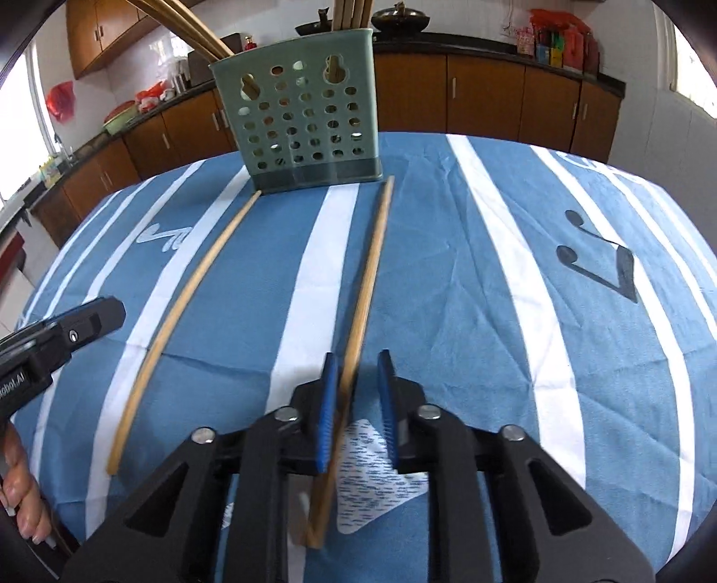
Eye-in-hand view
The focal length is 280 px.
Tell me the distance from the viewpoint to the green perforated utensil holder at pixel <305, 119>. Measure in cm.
The green perforated utensil holder at pixel <305, 119> is at a depth of 19.7 centimeters.
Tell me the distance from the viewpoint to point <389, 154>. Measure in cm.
Point <389, 154> is at a depth of 28.3 centimeters.
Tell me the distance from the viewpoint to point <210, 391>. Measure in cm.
Point <210, 391> is at a depth of 12.8 centimeters.
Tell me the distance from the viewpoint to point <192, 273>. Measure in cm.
Point <192, 273> is at a depth of 19.1 centimeters.
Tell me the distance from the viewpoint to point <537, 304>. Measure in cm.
Point <537, 304> is at a depth of 14.3 centimeters.
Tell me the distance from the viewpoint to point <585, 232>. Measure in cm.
Point <585, 232> is at a depth of 18.1 centimeters.
